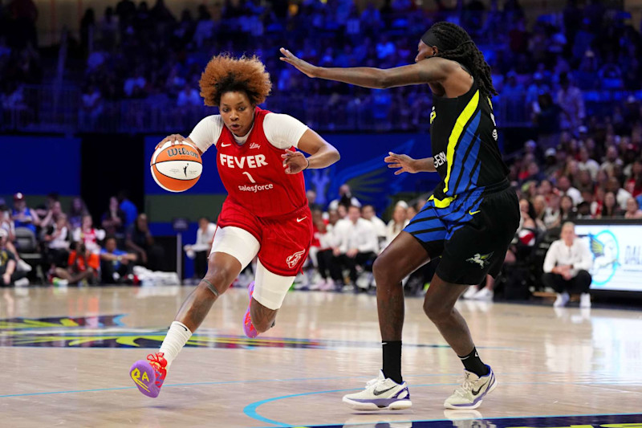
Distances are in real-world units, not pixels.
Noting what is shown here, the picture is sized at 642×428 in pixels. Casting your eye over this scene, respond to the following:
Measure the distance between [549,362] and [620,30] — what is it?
52.8ft

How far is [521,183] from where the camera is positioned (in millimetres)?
18891

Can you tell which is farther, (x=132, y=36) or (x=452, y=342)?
(x=132, y=36)

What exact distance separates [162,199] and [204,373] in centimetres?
1845

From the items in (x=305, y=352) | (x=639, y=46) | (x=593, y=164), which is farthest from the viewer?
(x=639, y=46)

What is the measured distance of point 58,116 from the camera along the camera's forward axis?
78.8 feet

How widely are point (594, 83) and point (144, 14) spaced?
1323 centimetres

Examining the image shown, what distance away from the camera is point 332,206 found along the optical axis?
20109mm

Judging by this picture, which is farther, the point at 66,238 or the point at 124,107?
the point at 124,107

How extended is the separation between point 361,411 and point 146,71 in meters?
21.3

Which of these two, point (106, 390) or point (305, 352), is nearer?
point (106, 390)

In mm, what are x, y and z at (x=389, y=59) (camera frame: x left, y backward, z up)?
(-1714, -22984, 3850)

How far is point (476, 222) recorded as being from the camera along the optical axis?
512 cm

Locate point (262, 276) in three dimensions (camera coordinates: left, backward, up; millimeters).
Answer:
(414, -6457, -439)

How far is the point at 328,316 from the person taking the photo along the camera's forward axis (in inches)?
476

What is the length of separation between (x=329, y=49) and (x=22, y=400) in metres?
19.5

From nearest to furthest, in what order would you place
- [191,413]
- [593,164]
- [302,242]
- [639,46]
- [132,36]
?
[191,413]
[302,242]
[593,164]
[639,46]
[132,36]

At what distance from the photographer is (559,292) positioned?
14.6 m

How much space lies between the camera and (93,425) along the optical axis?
180 inches

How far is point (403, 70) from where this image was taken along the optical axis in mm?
4809

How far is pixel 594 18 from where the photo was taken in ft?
73.0

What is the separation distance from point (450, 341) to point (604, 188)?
38.1 ft

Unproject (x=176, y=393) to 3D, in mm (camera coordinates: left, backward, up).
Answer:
(902, -5727, -1114)
